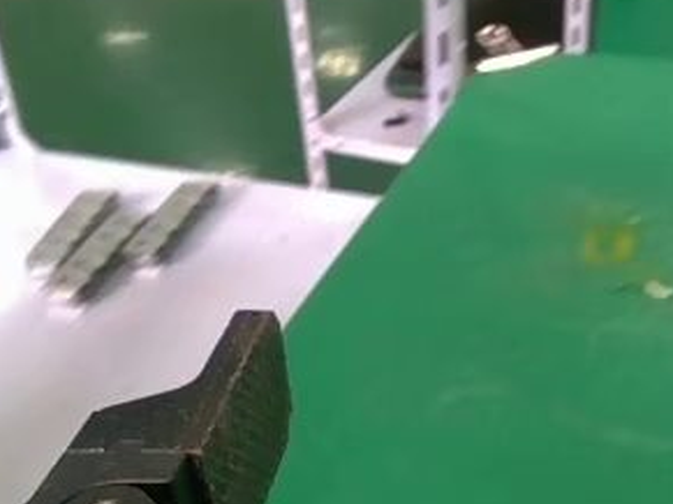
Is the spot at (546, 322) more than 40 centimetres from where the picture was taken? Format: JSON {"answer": true}
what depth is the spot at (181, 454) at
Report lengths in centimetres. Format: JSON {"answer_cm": 12.2}
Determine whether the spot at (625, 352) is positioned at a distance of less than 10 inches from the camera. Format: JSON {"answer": false}
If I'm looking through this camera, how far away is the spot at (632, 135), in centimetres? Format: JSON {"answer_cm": 70.7}
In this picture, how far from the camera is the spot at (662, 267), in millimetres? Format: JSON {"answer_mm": 576}
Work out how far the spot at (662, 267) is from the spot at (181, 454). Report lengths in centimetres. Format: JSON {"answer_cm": 50.1}
